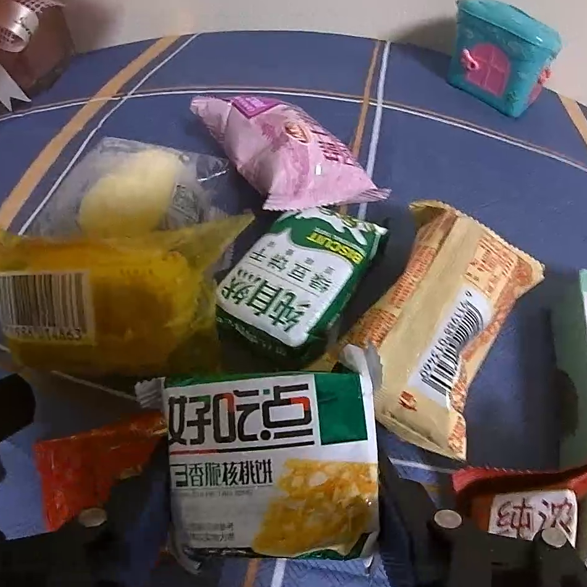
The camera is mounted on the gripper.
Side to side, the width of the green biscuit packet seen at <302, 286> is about 4 centimetres.
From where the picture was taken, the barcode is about 11 centimetres away.
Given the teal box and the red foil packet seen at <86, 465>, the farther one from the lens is the teal box.
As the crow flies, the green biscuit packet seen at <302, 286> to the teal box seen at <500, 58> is 26 centimetres.
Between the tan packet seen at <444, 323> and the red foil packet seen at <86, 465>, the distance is 14 centimetres.
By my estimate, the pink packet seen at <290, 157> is 14 centimetres from the camera.
